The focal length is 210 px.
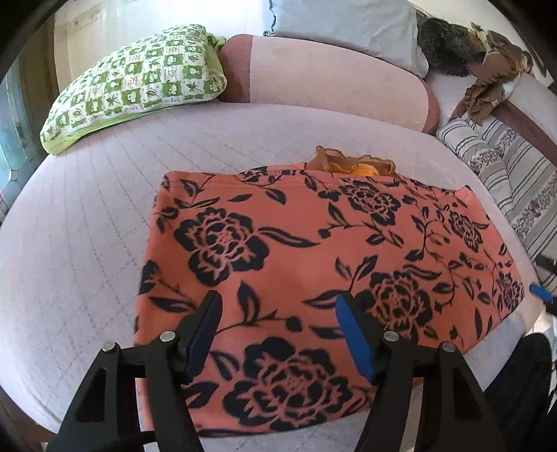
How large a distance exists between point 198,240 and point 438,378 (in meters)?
0.186

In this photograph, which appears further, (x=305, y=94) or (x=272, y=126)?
(x=305, y=94)

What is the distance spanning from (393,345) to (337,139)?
402 mm

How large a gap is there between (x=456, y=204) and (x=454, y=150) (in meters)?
0.489

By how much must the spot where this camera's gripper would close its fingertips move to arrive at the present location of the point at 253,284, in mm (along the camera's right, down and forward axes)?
(-19, 0, 26)

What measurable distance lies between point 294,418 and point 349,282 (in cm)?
11.1

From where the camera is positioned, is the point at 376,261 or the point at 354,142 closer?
the point at 376,261

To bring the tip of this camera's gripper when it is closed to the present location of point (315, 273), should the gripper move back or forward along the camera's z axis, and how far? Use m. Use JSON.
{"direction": "forward", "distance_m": 0.038}

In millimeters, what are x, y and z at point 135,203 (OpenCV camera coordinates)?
(-180, -42, 224)

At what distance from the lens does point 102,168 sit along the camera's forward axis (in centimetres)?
26.9

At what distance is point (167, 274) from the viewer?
0.143 metres

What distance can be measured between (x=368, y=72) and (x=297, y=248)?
0.702m

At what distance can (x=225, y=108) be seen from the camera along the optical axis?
449mm

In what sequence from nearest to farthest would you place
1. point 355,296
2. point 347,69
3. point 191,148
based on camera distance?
point 355,296 → point 191,148 → point 347,69

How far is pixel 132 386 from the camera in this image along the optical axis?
56 mm

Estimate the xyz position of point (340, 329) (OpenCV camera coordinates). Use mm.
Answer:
(43, 65, 138)

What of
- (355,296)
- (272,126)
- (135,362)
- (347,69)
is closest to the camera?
(135,362)

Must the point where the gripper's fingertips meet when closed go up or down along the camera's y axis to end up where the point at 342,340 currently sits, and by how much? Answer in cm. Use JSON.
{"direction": "down", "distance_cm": 3.7}

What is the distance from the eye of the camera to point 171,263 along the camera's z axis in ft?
0.493

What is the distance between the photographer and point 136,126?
37.3 cm

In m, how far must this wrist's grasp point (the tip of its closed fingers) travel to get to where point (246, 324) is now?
0.033

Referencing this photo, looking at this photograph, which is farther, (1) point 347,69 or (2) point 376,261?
(1) point 347,69

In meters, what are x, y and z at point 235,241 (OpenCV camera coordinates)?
(-0.037, 0.004, 0.180)

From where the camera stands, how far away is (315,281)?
16.3 centimetres

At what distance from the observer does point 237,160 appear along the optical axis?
0.297 meters

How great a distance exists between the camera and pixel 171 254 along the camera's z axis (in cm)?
15.6

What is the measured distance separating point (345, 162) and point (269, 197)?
152 mm
